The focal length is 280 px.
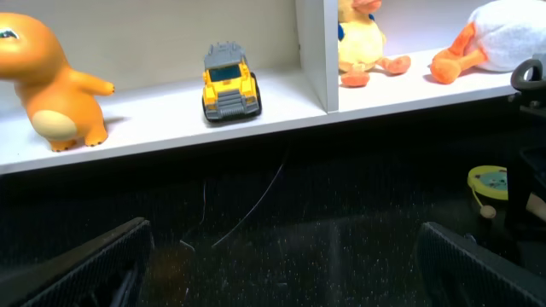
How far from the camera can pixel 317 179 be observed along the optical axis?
35.9 centimetres

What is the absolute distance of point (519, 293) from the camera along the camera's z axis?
5.7 centimetres

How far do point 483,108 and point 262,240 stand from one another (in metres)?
0.43

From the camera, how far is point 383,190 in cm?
32.6

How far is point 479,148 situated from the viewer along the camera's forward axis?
367mm

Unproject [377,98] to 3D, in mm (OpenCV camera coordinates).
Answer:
(122, -61, 303)

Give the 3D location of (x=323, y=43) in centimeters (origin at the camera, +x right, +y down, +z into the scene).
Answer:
(5.5, -10.7, 26.5)

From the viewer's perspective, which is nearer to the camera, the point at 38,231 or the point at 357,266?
the point at 357,266

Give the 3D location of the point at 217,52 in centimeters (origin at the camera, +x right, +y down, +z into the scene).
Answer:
(-5.1, -10.6, 28.7)

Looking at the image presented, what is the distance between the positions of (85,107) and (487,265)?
0.34m

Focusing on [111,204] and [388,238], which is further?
[111,204]

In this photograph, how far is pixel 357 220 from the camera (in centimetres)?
29.3

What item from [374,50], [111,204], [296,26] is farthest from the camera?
[296,26]

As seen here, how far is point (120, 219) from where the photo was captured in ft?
1.13

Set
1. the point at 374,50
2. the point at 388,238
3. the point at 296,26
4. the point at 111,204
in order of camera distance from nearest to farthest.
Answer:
the point at 388,238 → the point at 374,50 → the point at 111,204 → the point at 296,26

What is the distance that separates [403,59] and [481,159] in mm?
163

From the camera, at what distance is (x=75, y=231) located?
33.7 centimetres

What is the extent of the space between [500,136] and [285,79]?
31.1 centimetres

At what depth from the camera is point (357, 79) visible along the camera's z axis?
33.2cm

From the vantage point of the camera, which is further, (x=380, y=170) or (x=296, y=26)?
(x=296, y=26)

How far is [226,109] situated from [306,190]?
14.2cm

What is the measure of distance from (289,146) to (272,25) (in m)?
0.19

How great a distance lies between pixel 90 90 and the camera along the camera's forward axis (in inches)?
11.46
